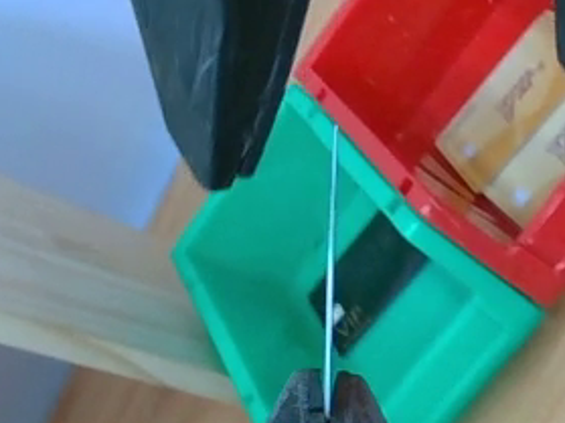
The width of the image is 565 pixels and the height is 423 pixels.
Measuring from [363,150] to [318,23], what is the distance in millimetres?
237

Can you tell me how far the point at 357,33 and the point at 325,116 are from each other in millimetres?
55

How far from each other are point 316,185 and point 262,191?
0.103 feet

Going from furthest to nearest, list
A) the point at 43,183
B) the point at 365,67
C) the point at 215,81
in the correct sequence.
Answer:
the point at 43,183, the point at 365,67, the point at 215,81

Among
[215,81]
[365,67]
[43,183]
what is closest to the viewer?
[215,81]

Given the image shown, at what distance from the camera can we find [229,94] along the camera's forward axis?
0.303 feet

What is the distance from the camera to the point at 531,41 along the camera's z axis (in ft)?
1.455

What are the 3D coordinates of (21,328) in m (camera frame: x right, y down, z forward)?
(-0.108, 0.049, 0.370)

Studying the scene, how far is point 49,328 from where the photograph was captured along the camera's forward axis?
1.243 feet

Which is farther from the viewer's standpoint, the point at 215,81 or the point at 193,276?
the point at 193,276

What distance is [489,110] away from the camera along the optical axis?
17.68 inches

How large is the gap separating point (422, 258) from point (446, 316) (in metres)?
0.039

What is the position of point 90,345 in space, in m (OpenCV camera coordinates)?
(-0.085, 0.060, 0.391)

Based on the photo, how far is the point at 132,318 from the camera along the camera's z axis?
436mm

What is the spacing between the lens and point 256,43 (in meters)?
0.089

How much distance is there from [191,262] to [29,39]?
0.253 meters

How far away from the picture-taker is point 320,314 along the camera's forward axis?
1.636 feet

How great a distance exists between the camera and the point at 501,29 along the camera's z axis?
467 mm

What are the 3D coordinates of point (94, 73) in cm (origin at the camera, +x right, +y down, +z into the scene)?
(-13.8, -10.1, 67.0)

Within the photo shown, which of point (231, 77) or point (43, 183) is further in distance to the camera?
point (43, 183)

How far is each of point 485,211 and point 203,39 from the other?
13.73 inches

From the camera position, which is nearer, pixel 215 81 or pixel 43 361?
pixel 215 81

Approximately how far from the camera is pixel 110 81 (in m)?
0.677
